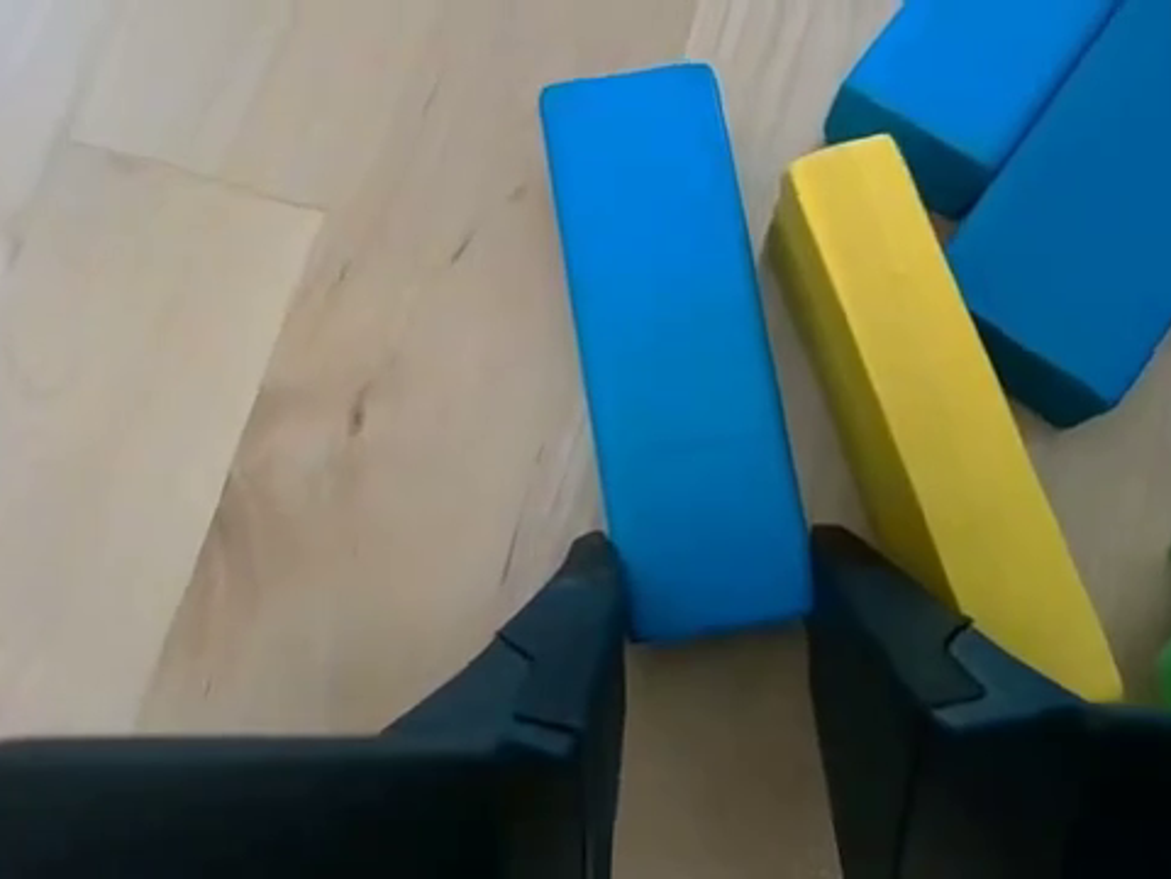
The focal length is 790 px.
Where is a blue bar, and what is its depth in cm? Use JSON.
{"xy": [706, 523], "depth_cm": 9.4}
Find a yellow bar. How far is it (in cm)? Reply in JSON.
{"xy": [957, 504], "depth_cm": 8.6}
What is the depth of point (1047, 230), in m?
0.099
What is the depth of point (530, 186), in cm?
12.0
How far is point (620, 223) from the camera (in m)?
0.101
